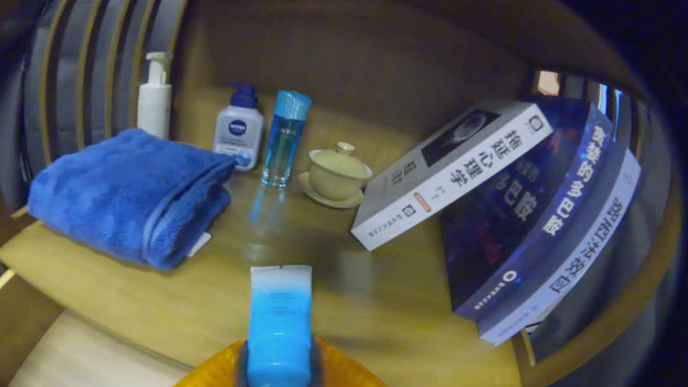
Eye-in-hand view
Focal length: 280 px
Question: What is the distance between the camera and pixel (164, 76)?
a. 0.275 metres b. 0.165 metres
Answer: a.

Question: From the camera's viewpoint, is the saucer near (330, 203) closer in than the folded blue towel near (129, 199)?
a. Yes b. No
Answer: b.

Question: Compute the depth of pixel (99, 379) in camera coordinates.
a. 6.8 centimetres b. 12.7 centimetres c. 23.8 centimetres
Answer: b.

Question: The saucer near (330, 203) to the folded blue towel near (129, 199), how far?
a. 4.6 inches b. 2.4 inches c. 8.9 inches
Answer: c.

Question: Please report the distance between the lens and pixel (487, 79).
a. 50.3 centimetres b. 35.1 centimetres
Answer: b.

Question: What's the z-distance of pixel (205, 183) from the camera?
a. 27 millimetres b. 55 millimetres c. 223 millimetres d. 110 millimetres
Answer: c.

